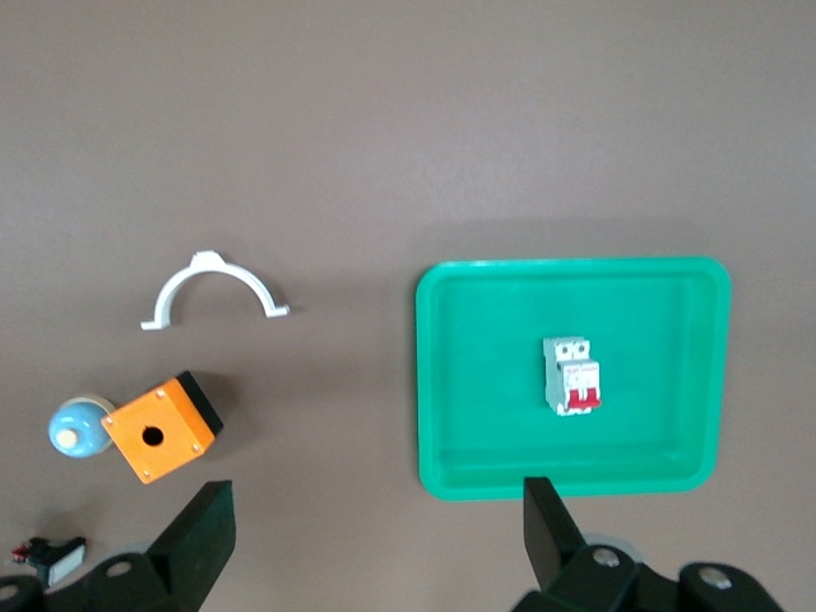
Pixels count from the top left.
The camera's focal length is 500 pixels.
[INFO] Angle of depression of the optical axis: 80 degrees
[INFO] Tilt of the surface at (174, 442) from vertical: 88 degrees
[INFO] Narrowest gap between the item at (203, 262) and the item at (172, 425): 4.9 centimetres
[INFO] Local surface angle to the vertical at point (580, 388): 81 degrees
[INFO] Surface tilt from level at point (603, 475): 53 degrees
